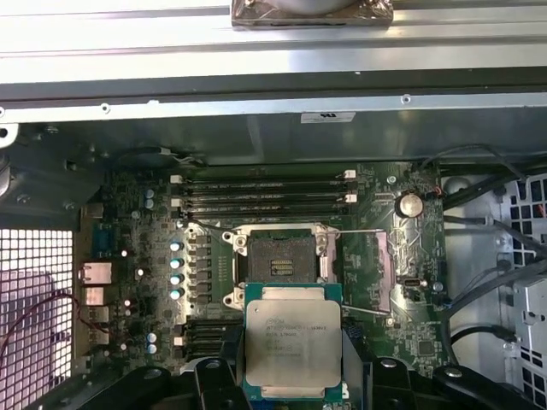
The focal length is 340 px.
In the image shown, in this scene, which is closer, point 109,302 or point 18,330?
point 18,330

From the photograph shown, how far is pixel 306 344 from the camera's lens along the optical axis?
0.15 m

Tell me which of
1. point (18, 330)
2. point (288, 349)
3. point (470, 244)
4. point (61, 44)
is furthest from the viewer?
point (61, 44)

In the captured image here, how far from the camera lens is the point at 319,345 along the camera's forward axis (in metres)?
0.15

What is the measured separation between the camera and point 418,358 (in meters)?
0.29

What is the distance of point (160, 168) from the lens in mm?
304

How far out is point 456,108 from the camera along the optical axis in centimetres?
15.4

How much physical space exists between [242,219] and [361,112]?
0.17 metres

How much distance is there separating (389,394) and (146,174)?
0.27 m

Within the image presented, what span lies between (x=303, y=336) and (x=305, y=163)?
0.588ft

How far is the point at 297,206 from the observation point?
29.9 centimetres

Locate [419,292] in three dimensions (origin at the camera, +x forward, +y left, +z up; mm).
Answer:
(290, -127, -72)

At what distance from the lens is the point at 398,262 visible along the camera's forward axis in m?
0.29

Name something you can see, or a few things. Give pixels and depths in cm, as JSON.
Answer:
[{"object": "cpu", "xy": [294, 342], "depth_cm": 15.1}]

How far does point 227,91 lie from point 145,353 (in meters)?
0.24

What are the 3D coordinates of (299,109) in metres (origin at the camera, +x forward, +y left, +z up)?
(0.155, -0.013, 0.045)

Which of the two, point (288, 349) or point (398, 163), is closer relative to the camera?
point (288, 349)

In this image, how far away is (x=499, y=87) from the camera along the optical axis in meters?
0.15
